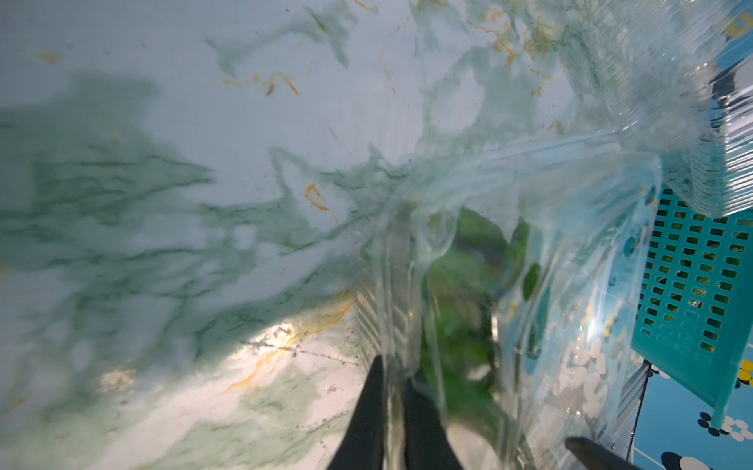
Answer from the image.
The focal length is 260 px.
* **gripper lateral delta to the teal basket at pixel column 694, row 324:** right by 28.3 cm
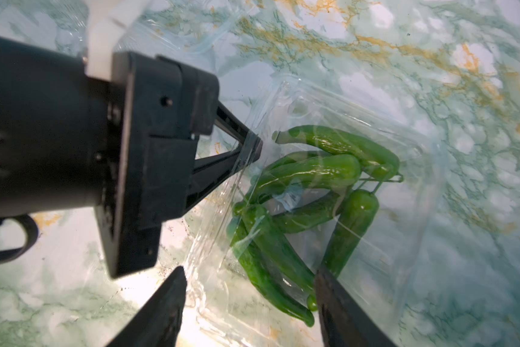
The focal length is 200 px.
* **gripper lateral delta to the container at pixel column 238, row 317:** left by 0.6 cm
